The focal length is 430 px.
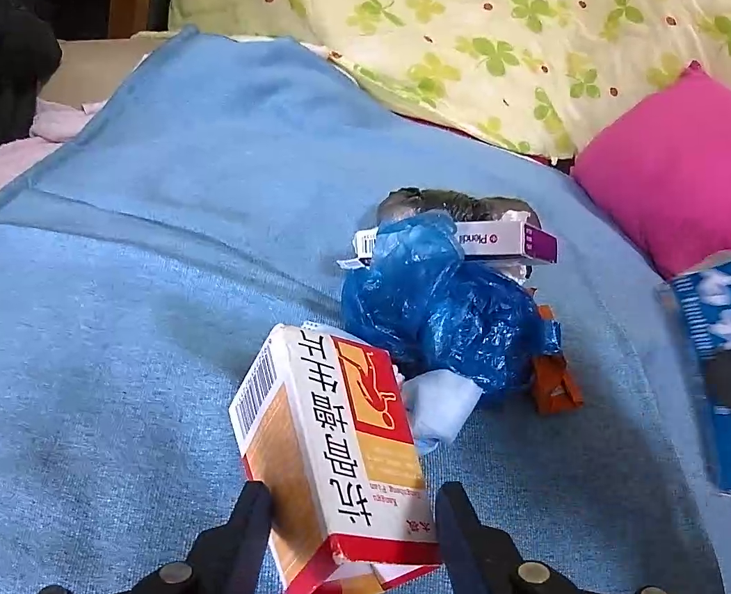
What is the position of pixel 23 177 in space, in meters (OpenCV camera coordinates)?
(-0.300, -0.128, 0.283)

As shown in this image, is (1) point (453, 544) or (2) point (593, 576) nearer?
(1) point (453, 544)

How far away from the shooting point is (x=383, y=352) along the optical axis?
147 mm

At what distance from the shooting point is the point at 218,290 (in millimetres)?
224

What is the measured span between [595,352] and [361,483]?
230 mm

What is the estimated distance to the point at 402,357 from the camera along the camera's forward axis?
19.0 cm

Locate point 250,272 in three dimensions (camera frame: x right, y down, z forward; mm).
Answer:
(-66, -16, 243)

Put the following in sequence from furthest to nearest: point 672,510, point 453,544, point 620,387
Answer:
point 620,387 > point 672,510 > point 453,544

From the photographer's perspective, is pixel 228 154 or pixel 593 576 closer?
pixel 593 576

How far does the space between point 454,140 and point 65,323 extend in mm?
553

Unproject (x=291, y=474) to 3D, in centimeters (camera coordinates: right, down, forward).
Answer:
(-2.0, 4.7, 10.5)

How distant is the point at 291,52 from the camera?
0.508 m

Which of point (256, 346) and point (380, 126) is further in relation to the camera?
point (380, 126)

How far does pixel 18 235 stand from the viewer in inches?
8.72

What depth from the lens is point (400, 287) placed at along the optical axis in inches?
7.58

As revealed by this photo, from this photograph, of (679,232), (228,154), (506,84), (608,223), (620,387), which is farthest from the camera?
(506,84)

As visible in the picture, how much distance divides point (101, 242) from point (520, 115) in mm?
782

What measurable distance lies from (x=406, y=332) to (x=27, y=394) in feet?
0.587

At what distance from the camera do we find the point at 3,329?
167 mm

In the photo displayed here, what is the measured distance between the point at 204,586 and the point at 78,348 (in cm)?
15.6

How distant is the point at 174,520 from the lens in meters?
0.127

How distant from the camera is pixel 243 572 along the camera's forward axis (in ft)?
0.243

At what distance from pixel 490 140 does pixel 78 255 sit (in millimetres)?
703
